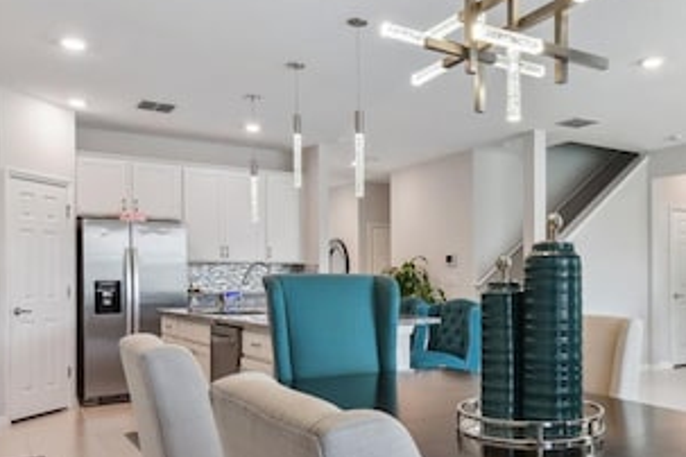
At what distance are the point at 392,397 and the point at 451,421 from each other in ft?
1.19

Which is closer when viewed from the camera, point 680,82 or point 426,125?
point 680,82

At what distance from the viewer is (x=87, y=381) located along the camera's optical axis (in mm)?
6255

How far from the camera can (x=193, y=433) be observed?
1445mm

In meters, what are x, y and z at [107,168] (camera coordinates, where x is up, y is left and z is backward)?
(0.56, 2.21, -6.79)

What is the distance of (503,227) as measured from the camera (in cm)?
779

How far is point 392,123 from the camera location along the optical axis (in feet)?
21.3

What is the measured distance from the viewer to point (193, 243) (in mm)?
7122

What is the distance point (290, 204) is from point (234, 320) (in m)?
3.27

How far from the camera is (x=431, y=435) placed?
1.47 m

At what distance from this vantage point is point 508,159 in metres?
7.82

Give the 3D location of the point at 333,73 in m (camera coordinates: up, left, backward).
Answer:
(1.16, 0.03, -5.04)

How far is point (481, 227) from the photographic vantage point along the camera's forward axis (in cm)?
760

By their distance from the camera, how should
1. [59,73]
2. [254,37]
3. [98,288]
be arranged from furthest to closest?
1. [98,288]
2. [59,73]
3. [254,37]

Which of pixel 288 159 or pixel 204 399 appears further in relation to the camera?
pixel 288 159

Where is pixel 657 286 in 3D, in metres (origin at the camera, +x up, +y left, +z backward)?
(-0.73, -3.98, -7.65)

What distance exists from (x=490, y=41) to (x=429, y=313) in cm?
302

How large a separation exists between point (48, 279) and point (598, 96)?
16.5 ft

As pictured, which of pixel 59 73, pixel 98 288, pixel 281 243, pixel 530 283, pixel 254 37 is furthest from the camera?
pixel 281 243

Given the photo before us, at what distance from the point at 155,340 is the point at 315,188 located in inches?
236

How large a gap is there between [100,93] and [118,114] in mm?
689

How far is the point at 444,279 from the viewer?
7972 millimetres

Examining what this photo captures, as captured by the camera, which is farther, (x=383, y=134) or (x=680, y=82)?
(x=383, y=134)
